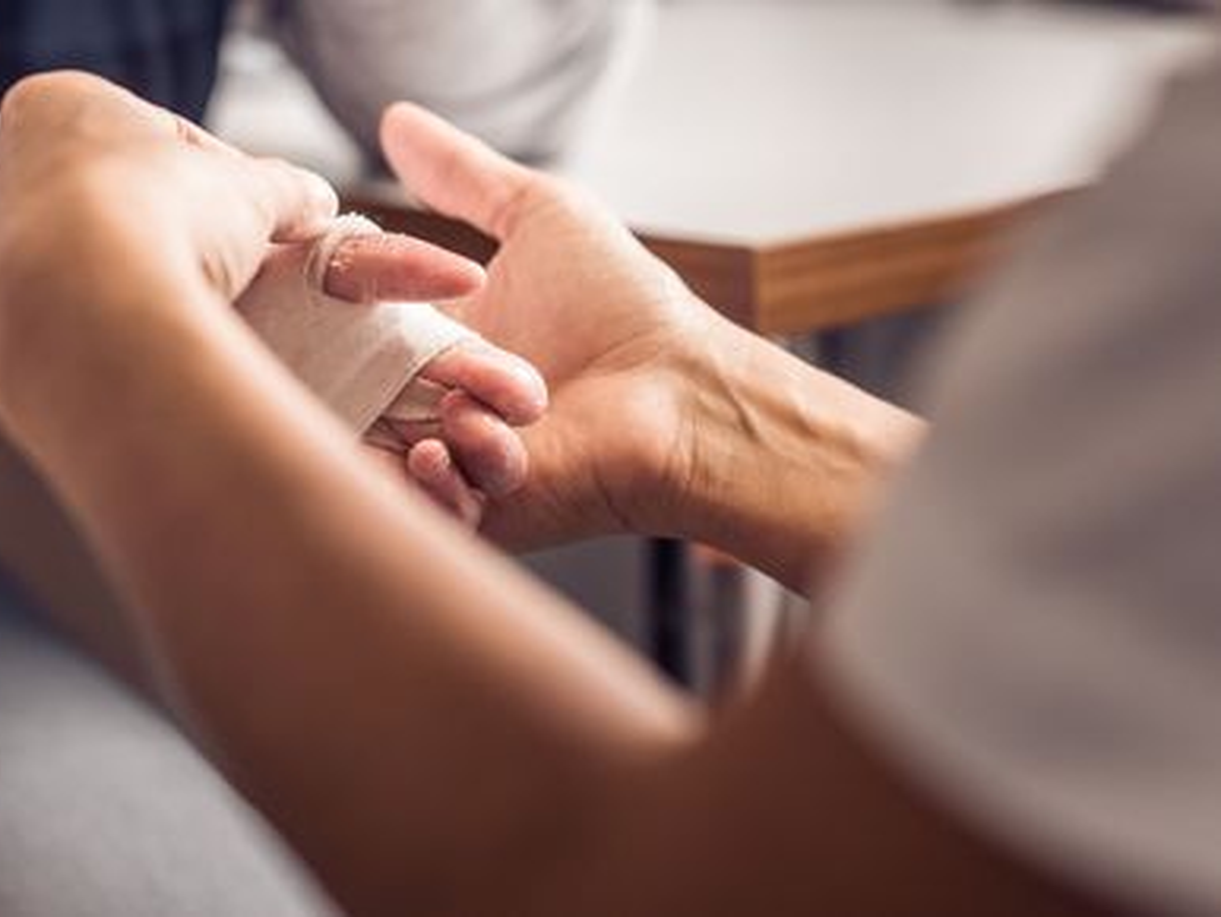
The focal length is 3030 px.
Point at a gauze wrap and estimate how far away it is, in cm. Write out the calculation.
Pixel: (346, 333)
Endpoints: (257, 276), (431, 406)
Size in the image = √((431 - 257)² + (406 - 276)²) = 217 px
Real size ≈ 5.0 cm
Depth = focal length · real size / size in the image = 3030 · 5.0 / 217 = 69.8 cm
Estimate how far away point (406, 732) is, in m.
0.51
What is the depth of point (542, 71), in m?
0.95
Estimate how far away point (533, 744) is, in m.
0.50
